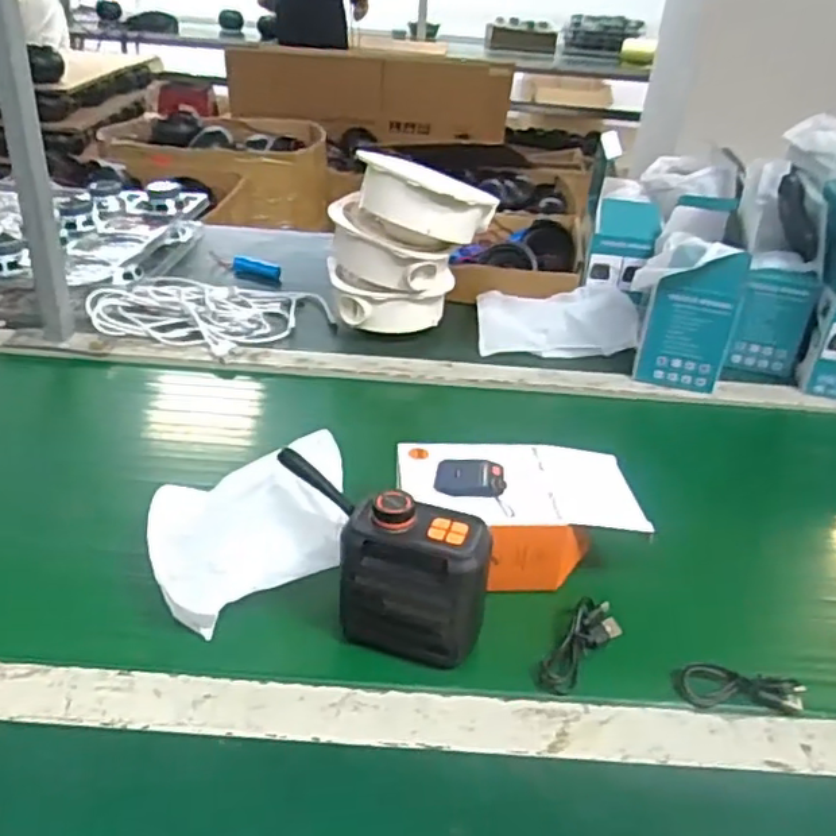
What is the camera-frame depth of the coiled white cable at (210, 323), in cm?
88.6
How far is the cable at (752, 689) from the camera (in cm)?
47.4
